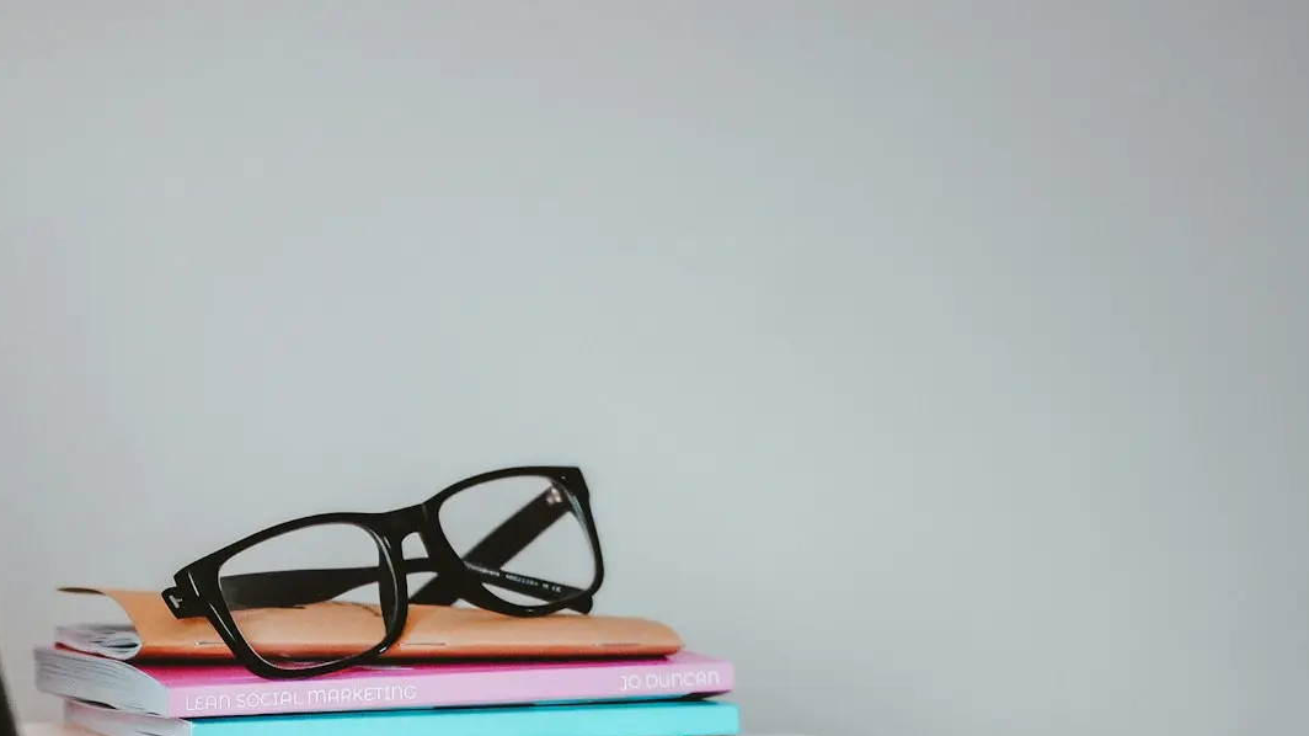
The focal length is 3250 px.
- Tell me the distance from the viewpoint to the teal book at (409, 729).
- 88.1 centimetres
